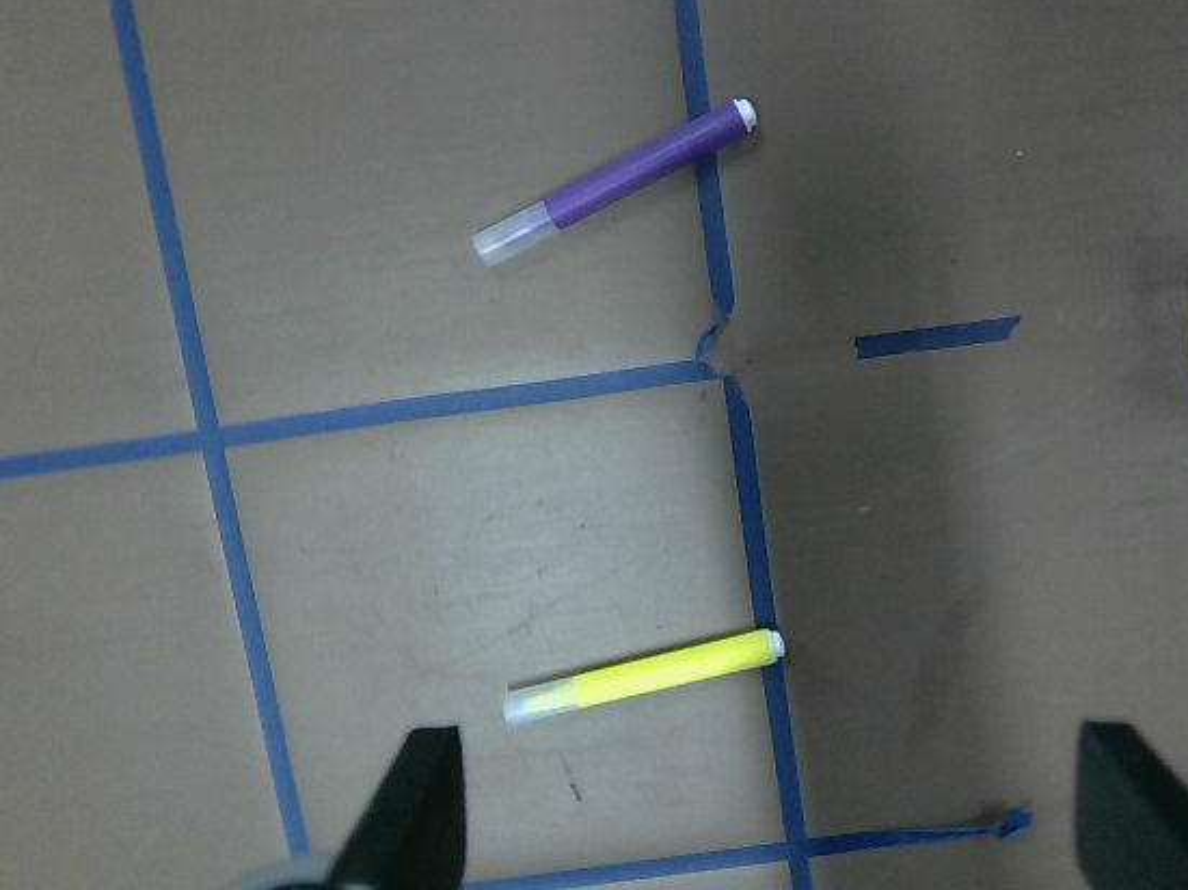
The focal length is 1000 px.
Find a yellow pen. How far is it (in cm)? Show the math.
Position in the image: (644, 675)
Edge pixels: (504, 708), (783, 642)
Span in pixels = sqrt((783 - 504)^2 + (708 - 642)^2) = 287 px
Physical span: about 13.5 cm
Depth = focal length * physical span / span in pixels = 1000 * 13.5 / 287 = 47.0 cm
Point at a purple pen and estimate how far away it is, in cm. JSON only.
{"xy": [618, 180], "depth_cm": 42.8}
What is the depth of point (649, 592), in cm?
46.3
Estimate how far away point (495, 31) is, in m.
0.428
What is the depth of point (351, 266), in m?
0.442
